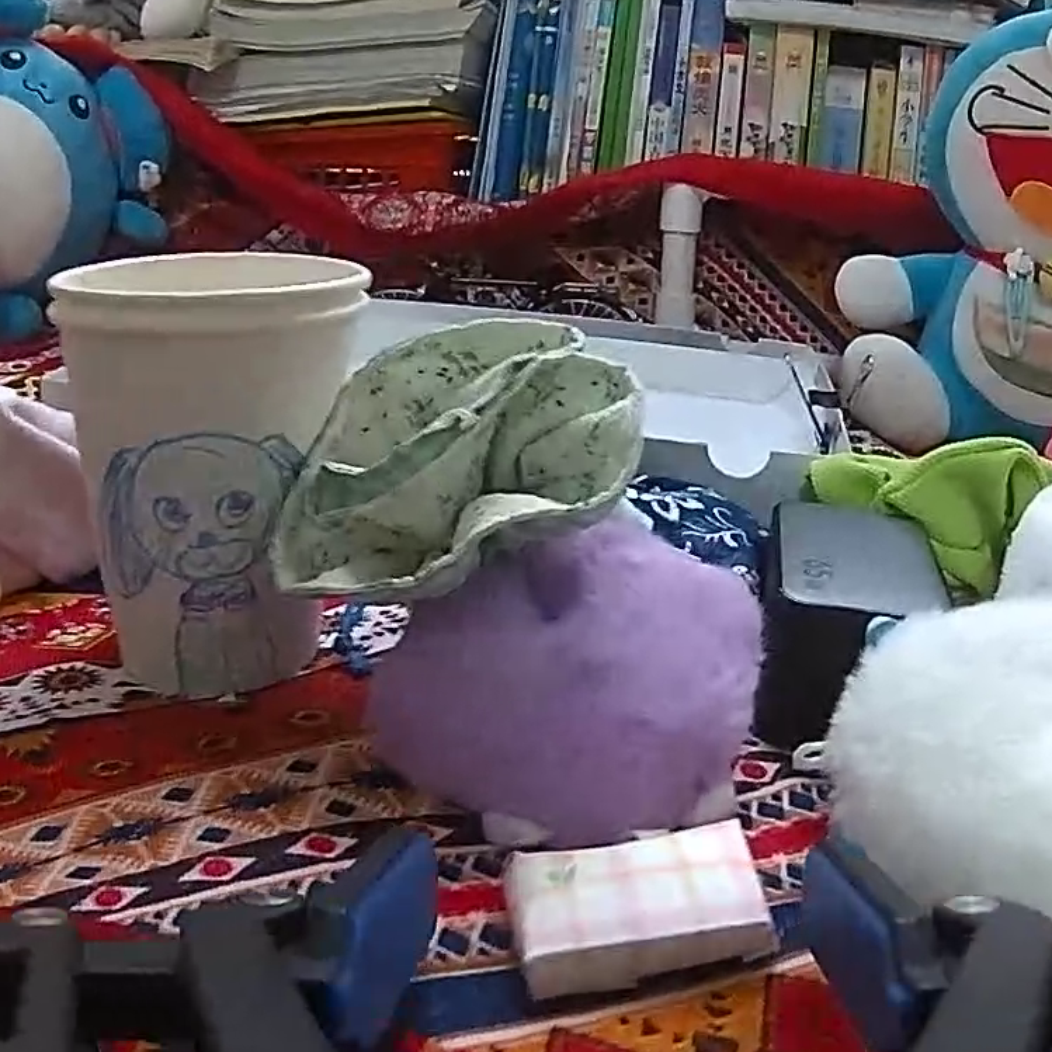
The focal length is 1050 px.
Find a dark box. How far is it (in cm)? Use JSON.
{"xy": [839, 604], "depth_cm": 22.7}
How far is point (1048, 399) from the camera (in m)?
0.465
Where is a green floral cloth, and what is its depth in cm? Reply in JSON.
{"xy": [459, 464], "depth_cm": 20.8}
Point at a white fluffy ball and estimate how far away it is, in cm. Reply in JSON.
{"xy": [1028, 750], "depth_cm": 17.0}
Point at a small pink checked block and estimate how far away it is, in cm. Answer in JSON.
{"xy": [638, 906], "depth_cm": 16.6}
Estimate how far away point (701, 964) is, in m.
0.165
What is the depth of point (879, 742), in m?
0.184
